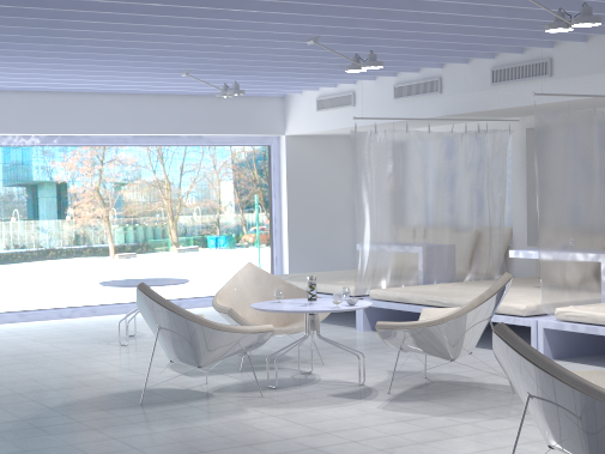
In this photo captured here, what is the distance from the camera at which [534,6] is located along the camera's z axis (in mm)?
7164

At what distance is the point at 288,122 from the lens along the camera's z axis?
12.7 meters

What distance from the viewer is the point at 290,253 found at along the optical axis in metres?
12.8

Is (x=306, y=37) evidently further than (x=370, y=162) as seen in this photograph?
No

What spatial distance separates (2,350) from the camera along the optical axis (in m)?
9.02

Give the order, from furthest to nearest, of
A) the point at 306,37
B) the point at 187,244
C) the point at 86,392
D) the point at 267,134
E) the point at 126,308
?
the point at 187,244 > the point at 267,134 > the point at 126,308 > the point at 306,37 > the point at 86,392

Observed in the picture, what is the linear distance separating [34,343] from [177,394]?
308cm

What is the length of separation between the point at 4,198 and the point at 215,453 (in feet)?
26.9

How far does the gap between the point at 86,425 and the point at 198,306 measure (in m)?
6.40

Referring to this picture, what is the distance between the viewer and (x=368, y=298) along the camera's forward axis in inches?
391

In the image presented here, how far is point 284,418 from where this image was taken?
606 centimetres

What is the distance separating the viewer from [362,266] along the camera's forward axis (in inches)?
393

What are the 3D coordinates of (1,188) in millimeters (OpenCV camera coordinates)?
(-3647, -468, 12648)

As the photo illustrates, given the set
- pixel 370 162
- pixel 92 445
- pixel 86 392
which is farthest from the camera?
pixel 370 162

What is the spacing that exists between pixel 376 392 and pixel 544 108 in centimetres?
409

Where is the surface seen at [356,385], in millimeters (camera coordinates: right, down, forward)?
(355, 1055, 7120)

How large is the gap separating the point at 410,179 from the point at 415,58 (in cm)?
117

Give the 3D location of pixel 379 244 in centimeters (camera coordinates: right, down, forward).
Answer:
(71, 17, 1006)

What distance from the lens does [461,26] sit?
8216 millimetres

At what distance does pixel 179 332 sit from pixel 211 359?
27cm

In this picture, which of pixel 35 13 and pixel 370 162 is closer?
pixel 35 13

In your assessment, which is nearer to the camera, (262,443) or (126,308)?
(262,443)

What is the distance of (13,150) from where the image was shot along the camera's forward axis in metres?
12.7
